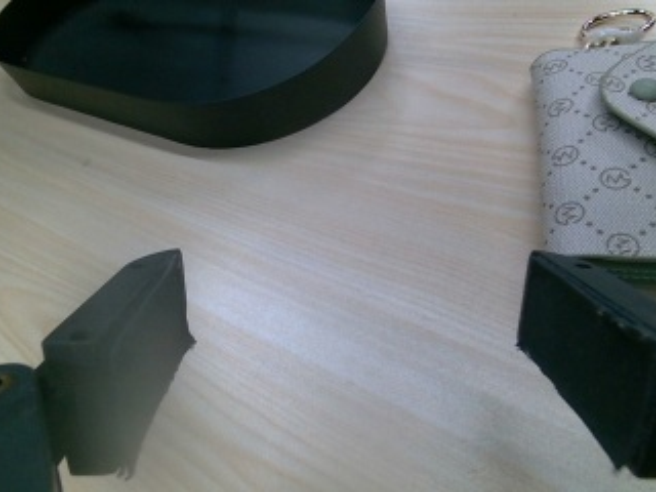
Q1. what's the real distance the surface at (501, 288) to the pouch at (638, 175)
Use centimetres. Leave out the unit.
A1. 5.5

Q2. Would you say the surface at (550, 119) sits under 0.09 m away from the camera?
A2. nope

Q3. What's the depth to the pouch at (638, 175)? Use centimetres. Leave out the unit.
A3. 14.5

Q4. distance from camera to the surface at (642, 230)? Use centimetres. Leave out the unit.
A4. 13.6

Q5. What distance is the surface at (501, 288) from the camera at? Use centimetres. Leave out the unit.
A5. 15.6

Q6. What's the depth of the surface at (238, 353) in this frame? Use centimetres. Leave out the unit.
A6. 16.2

